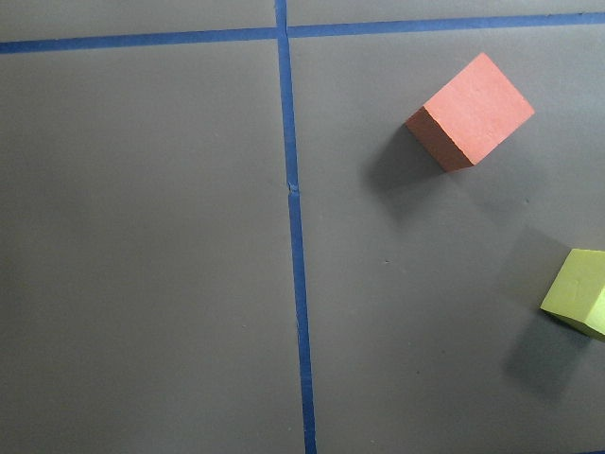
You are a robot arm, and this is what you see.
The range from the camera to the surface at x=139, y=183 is 37.1 centimeters.
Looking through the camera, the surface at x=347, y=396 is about 38.5 centimeters away.
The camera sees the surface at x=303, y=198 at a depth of 37.8 centimeters.
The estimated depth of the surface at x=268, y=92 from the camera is 37.4 centimeters.
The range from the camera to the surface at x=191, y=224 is 37.4 centimeters.
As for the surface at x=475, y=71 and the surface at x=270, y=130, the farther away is the surface at x=270, y=130.
